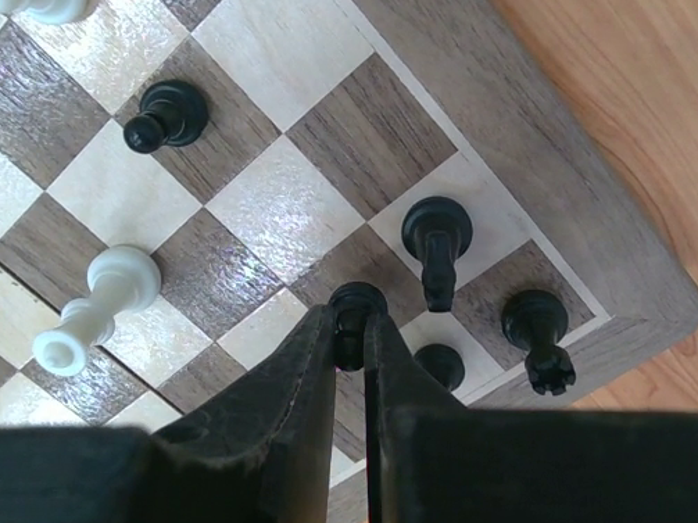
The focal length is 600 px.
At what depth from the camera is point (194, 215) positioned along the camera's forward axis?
0.16m

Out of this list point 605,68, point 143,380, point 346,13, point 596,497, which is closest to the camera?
point 596,497

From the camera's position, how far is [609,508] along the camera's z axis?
1.20 inches

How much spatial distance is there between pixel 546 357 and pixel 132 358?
120 mm

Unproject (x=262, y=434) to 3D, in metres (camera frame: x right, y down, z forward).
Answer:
(-0.010, 0.021, 0.073)

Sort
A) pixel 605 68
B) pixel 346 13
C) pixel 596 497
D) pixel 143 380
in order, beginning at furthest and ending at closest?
1. pixel 143 380
2. pixel 605 68
3. pixel 346 13
4. pixel 596 497

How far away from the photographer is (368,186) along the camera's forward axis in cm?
14.9

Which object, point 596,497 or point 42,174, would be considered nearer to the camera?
point 596,497

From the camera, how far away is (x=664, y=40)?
149 mm

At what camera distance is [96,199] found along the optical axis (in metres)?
0.16

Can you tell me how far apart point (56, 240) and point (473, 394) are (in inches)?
4.98

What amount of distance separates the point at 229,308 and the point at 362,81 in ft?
0.24

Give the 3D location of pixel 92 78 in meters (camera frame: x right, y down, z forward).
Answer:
(-0.061, -0.044, 0.144)

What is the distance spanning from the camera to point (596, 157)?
141 mm

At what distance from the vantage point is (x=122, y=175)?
15.5 centimetres

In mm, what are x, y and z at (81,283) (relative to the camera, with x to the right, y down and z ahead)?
(-76, 6, 172)

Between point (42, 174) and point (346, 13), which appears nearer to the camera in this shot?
point (346, 13)

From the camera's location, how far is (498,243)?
0.15 m

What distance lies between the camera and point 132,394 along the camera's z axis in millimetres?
190

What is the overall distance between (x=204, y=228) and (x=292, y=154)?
0.03 m

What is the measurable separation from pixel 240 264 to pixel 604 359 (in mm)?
106

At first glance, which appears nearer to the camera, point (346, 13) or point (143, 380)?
point (346, 13)

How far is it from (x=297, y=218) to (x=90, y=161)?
0.06 m
